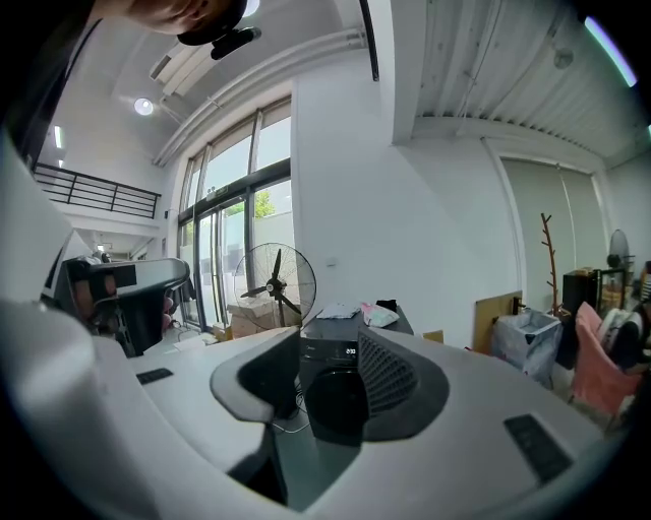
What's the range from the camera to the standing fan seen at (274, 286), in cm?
The standing fan seen at (274, 286) sits about 135.4 centimetres away.
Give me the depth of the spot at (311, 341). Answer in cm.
Roughly 71.7 centimetres.
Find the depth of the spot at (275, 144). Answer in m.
Looks like 2.346 metres.
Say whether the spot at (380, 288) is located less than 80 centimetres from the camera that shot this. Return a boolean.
false
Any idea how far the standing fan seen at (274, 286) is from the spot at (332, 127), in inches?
Around 79.1 inches.
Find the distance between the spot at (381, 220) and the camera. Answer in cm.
Around 143.7 centimetres.
